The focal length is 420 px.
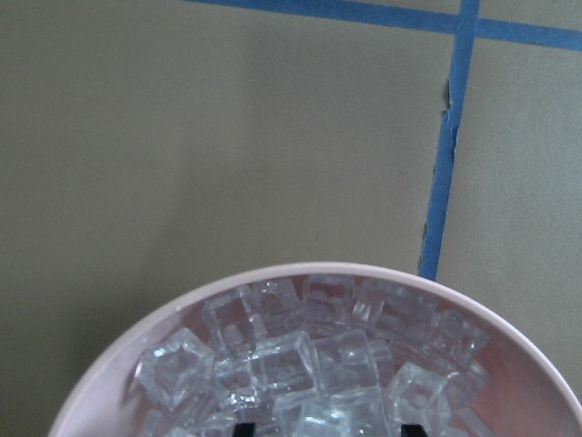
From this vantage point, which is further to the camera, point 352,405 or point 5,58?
point 5,58

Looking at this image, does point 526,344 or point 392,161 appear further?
point 392,161

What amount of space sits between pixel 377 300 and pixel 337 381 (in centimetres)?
3.9

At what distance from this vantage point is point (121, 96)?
229 millimetres

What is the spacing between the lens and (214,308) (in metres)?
0.18

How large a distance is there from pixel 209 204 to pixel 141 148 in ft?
0.16

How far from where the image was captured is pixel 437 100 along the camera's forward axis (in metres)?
0.23

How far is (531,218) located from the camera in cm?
23.4

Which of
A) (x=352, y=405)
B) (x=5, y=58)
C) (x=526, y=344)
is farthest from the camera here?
(x=5, y=58)

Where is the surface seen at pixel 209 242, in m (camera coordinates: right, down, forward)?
(-0.046, 0.014, 0.236)

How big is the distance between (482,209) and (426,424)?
118 millimetres

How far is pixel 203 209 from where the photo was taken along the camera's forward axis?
235 millimetres

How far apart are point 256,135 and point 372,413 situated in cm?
14.8

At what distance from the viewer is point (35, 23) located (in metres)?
0.23

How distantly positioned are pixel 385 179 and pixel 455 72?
2.69 inches

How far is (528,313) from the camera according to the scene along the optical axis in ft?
0.79

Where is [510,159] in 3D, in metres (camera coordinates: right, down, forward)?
(0.120, -0.032, 0.231)

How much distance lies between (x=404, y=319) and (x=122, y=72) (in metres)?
0.19

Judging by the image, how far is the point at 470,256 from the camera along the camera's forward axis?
0.24 metres

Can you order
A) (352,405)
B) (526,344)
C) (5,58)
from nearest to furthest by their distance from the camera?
1. (526,344)
2. (352,405)
3. (5,58)

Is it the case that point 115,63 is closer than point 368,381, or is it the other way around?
point 368,381

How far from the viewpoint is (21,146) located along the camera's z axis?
23.1 centimetres

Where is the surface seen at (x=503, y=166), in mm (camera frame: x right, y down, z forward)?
(116, -28, 232)
